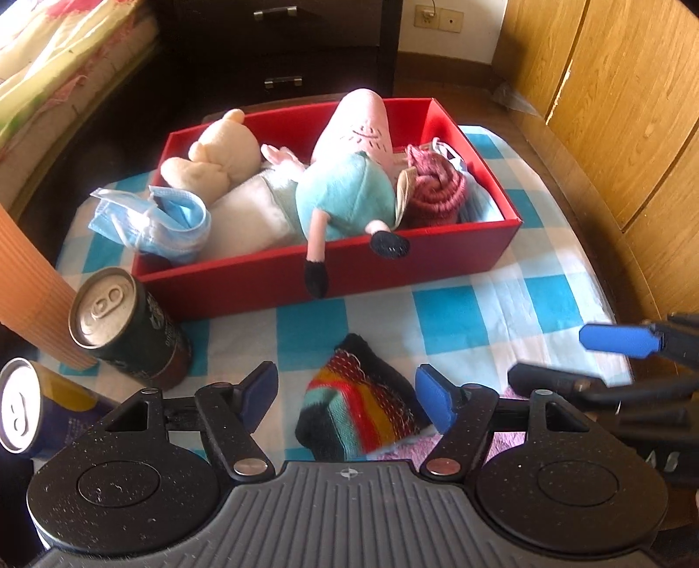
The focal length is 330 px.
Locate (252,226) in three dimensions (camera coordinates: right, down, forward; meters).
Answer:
(-0.071, -0.051, 0.231)

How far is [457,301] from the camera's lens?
260 mm

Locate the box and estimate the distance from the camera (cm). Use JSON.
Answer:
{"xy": [437, 262], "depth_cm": 24.2}

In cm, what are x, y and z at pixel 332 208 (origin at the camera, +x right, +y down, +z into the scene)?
(-1.0, -5.5, 20.0)

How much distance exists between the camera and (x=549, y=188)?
727mm

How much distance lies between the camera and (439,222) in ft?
0.74

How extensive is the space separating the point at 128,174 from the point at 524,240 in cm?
63.1

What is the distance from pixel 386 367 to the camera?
22.1 centimetres

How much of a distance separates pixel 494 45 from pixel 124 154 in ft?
3.97

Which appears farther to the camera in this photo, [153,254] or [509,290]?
[509,290]

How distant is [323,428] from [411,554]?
14.4 centimetres

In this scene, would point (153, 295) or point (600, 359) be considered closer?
point (153, 295)

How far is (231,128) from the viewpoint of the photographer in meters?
0.25

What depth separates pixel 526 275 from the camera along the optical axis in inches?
10.74

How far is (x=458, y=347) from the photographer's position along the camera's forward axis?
0.792 feet

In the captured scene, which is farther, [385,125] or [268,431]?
[385,125]

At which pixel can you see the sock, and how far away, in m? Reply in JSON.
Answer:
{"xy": [358, 406], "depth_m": 0.182}

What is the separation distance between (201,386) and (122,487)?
0.19 meters

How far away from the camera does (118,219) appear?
0.600ft
